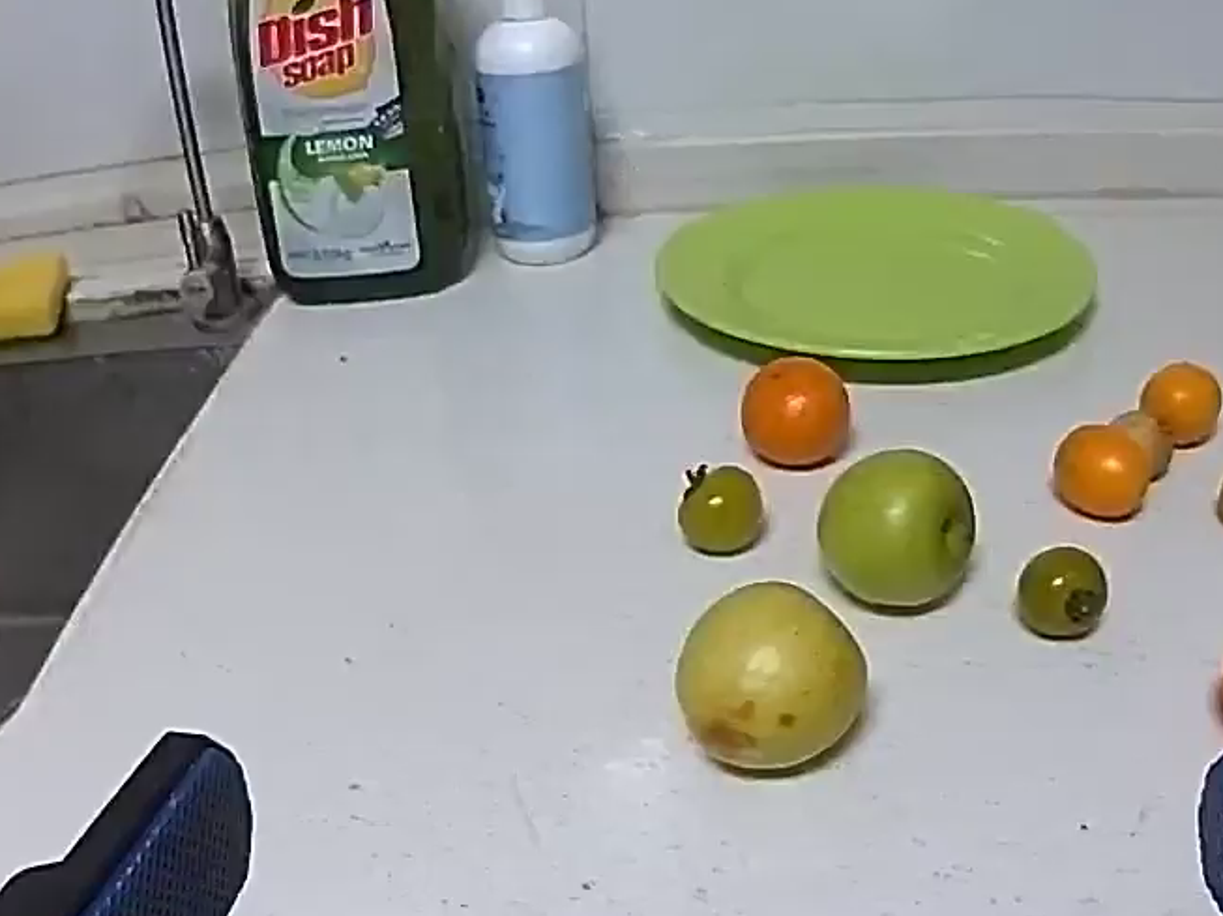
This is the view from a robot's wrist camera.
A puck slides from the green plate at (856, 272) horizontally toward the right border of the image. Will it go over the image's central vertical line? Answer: no
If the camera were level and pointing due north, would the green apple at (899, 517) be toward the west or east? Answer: east
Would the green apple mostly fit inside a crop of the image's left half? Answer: no
